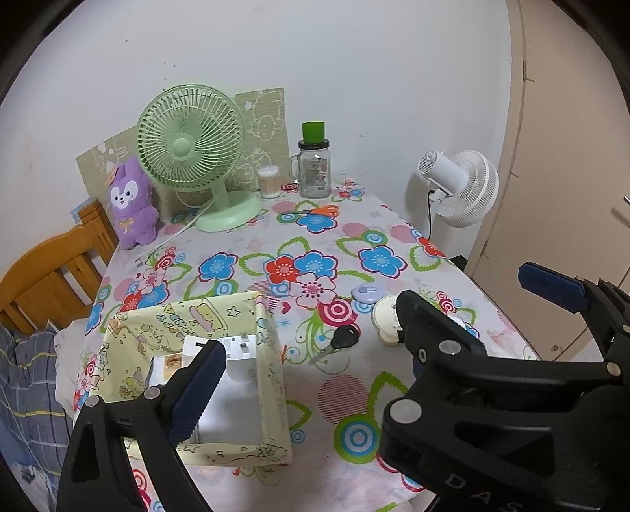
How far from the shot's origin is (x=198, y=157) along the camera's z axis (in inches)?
13.80

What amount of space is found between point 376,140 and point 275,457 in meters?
0.815

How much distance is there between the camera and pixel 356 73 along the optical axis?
509 mm

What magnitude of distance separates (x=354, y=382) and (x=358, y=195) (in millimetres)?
468

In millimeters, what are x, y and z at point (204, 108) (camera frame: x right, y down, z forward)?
(-186, -274, 297)

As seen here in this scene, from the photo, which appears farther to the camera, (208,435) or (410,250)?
(410,250)

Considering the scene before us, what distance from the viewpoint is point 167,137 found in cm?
30.5

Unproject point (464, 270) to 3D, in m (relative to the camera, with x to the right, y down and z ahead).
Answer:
(0.955, -0.030, 1.366)

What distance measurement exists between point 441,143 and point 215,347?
1.012 metres

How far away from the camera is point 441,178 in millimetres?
652

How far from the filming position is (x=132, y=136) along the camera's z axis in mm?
399

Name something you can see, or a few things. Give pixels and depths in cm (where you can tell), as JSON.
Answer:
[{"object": "yellow patterned paper box", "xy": [272, 373], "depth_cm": 18.6}, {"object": "glass jar", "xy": [314, 169]}, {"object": "green desk fan", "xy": [189, 145], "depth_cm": 32.7}, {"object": "white floor fan", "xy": [460, 189], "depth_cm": 66.4}, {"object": "white charger", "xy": [236, 350], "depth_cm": 22.5}, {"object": "cotton-swab tub", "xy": [269, 181], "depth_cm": 57.6}]

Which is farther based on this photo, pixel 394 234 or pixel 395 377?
pixel 394 234

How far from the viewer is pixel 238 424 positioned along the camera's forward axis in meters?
0.217

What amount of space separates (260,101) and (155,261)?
469mm

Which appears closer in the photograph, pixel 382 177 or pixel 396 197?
pixel 382 177

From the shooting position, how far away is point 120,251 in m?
0.490

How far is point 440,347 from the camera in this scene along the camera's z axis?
0.065 meters
